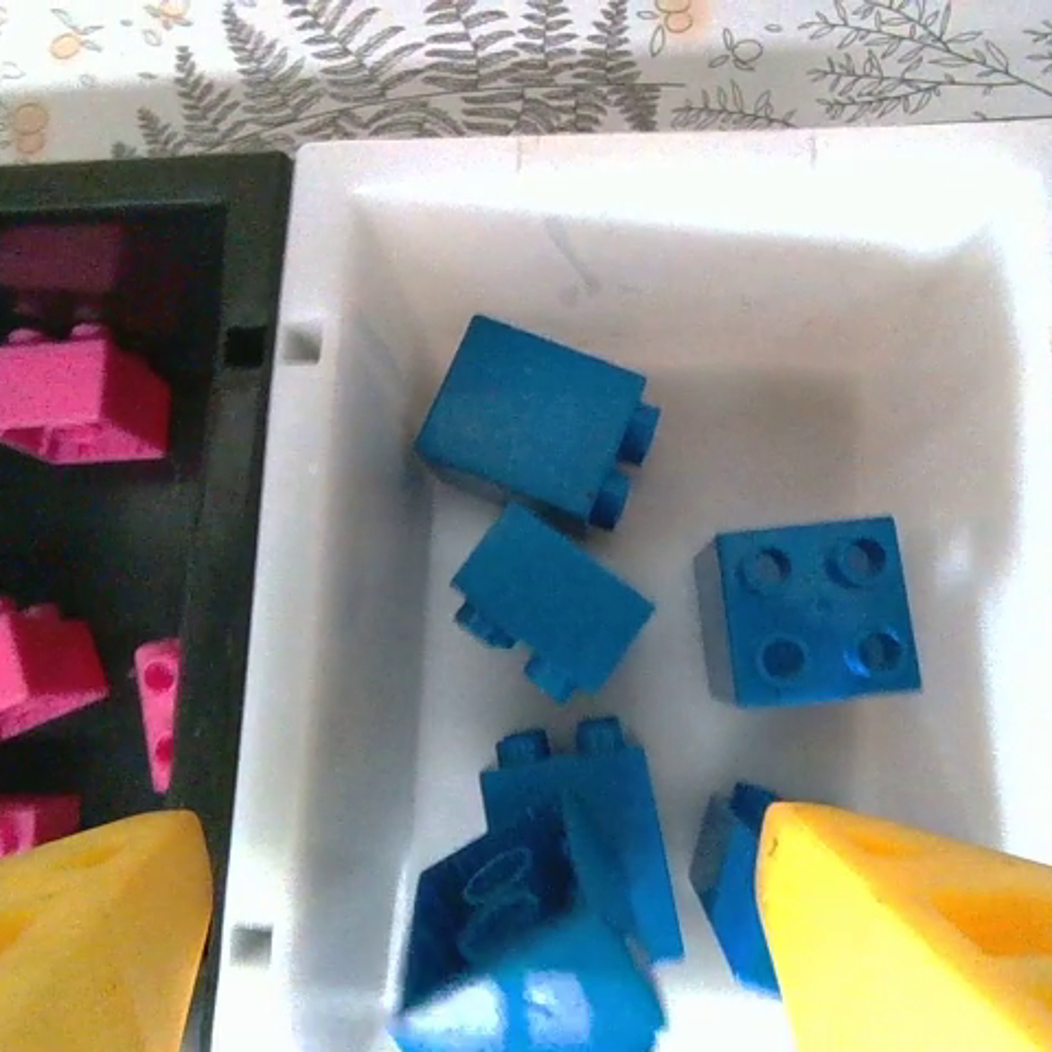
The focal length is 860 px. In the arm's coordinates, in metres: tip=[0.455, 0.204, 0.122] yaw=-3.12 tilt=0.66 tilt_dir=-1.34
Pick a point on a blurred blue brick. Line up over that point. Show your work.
Blurred blue brick: pixel (529, 998)
Where the gripper would land: (538, 791)
Offset right in the picture ≈ 0.000 m
Offset up in the picture ≈ -0.026 m
Picture right, in the arm's axes = (cos(yaw), sin(yaw)) = (cos(-3.12), sin(-3.12)) = (-1.000, -0.022)
Picture up, in the arm's axes = (-sin(yaw), cos(yaw)) = (0.022, -1.000)
Move = offset right × picture right + offset up × picture up = 0.000 × (-1.000, -0.022) + (-0.026) × (0.022, -1.000) = (-0.001, 0.026) m
Target = tip + move = (0.455, 0.204) + (-0.001, 0.026) = (0.454, 0.230) m
Length of the move = √((-0.001)² + 0.026²) = 0.026 m
Lined up already (within 0.02 m)? 0.026 ≥ 0.02, so no
